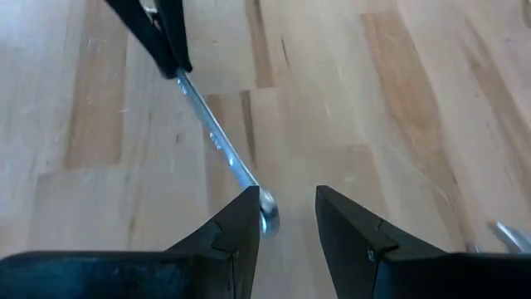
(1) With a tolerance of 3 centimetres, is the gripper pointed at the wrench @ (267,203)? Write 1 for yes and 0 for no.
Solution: 1
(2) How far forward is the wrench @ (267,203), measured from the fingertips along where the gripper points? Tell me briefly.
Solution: Measured along the approach axis, the fingertips are short of the wrench @ (267,203) by 0.018 metres.
